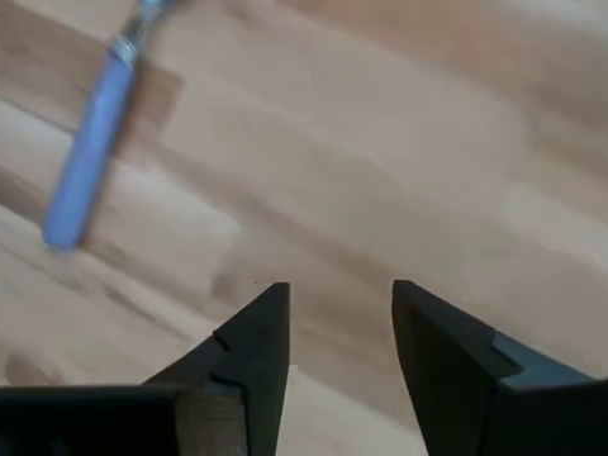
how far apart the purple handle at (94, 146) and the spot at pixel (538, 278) Just about 0.191 m.
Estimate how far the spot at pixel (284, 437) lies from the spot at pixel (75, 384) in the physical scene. About 0.099 m, straight-line.
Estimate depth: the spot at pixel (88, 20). The camera is 0.189 m from the spot at pixel (88, 20).
